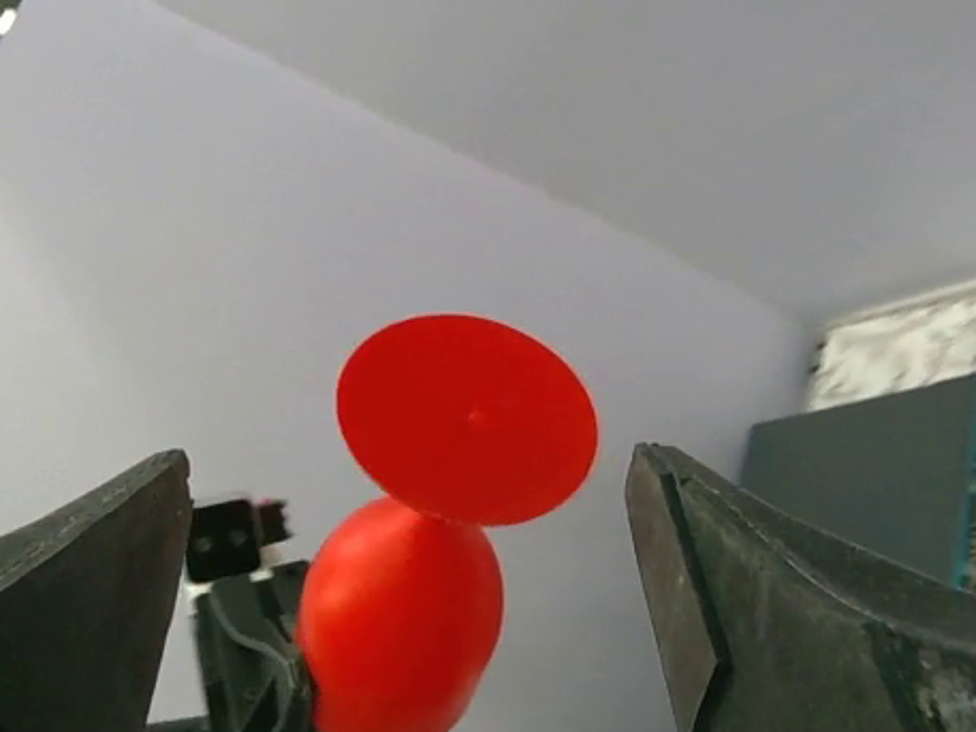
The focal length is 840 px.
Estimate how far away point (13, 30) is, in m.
0.795
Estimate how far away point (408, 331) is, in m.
0.237
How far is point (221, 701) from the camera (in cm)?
38.9
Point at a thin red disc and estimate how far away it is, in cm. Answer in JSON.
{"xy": [462, 412], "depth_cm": 22.8}
